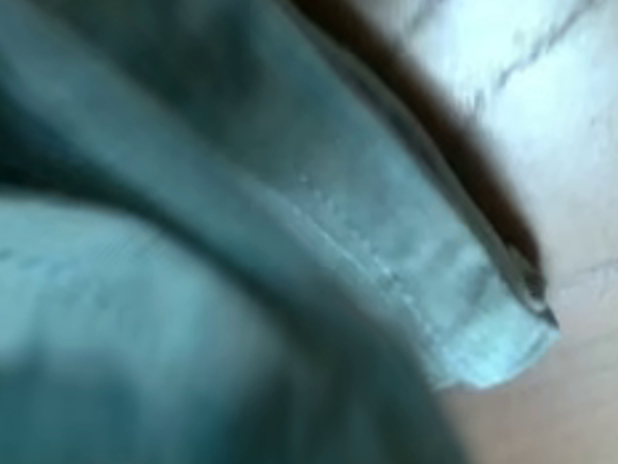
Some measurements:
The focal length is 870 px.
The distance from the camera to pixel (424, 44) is 12 centimeters.
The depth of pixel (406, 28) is 12 centimeters.
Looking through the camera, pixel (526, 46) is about 12 centimeters away.
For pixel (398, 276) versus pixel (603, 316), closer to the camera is pixel (398, 276).
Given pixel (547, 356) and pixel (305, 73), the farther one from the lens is pixel (547, 356).
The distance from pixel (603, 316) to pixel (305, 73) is 9 centimeters.
